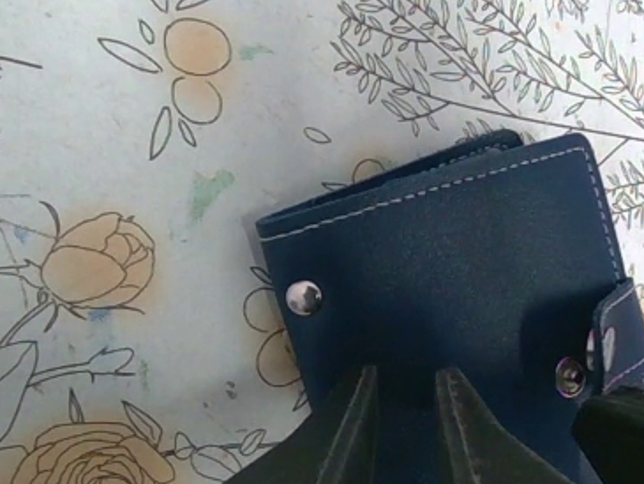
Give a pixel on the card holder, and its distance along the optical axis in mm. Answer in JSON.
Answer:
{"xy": [459, 272], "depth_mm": 154}

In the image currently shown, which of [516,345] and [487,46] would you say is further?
[487,46]

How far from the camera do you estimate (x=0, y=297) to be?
0.129 meters

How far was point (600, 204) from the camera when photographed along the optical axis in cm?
17.0

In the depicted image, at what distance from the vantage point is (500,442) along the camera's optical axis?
0.326 feet

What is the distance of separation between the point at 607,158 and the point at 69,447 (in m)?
0.148

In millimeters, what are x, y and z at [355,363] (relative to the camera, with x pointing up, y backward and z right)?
(-24, -147, 7)

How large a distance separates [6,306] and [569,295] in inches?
4.38

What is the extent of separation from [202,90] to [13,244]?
1.71 inches

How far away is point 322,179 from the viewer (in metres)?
0.158

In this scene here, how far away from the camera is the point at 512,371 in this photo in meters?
0.158

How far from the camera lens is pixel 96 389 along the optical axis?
0.134 metres

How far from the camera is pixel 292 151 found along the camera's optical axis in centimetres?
15.5

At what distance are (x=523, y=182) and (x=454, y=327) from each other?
36 millimetres

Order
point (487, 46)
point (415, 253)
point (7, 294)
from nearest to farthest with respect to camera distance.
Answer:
1. point (7, 294)
2. point (415, 253)
3. point (487, 46)

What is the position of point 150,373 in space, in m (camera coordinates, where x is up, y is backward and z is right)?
(-0.024, -0.139, -0.030)

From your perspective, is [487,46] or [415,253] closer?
[415,253]

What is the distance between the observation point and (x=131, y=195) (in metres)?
0.140
